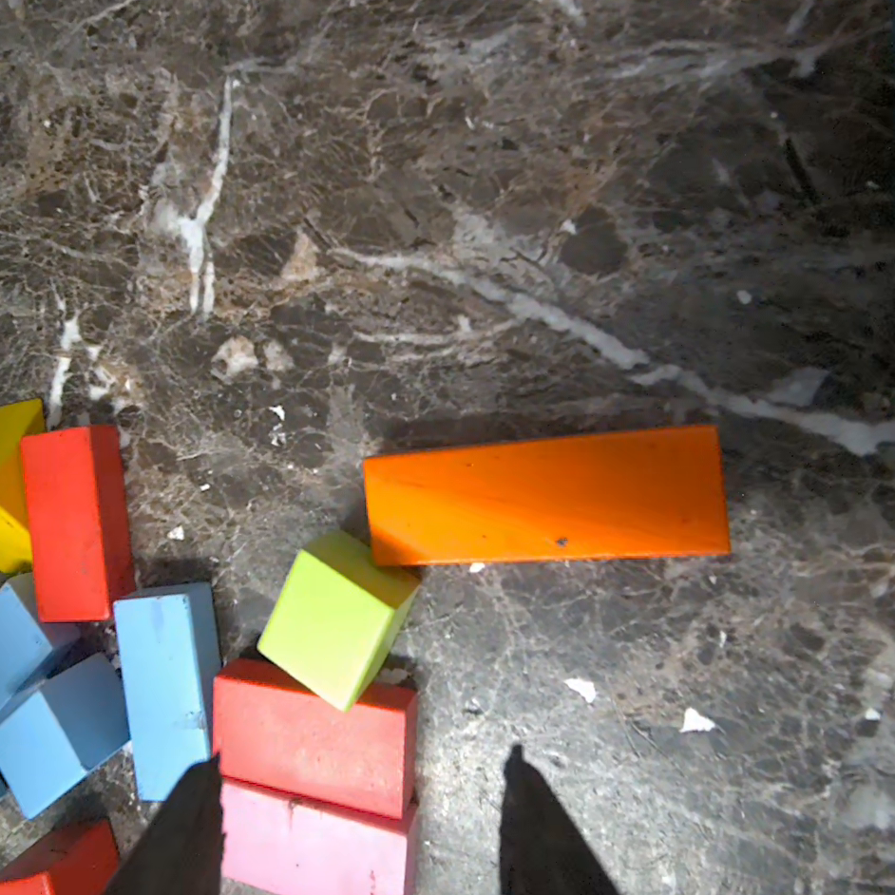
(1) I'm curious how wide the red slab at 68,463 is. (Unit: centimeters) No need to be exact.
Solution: 3 cm
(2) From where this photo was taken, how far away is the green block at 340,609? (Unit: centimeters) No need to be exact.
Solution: 16 cm
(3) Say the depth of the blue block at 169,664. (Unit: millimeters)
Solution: 199 mm
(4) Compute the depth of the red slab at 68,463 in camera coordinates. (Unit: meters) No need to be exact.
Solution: 0.21 m
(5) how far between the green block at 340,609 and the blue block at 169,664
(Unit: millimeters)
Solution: 69 mm
